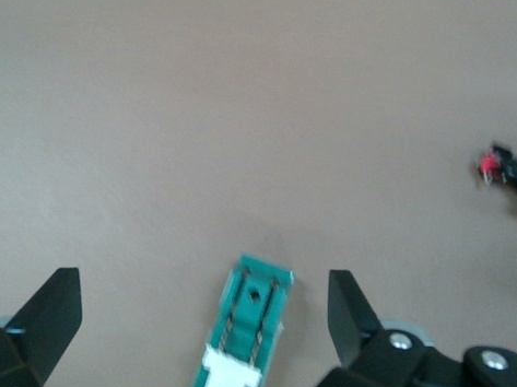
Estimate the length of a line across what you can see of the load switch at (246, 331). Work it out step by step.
Physical span ~ 4.2 cm
Edge pixels: (216, 322), (275, 341)
Span in the image = sqrt((275 - 216)**2 + (341 - 322)**2) = 62 px
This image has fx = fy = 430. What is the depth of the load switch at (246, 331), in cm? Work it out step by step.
Depth = focal length * physical span / span in the image = 430 * 4.2 / 62 = 29.1 cm
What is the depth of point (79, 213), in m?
0.383
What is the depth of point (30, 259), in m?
0.367
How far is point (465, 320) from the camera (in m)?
0.315
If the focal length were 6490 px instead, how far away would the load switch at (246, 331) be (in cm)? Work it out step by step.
Depth = focal length * physical span / span in the image = 6490 * 4.2 / 62 = 439.6 cm
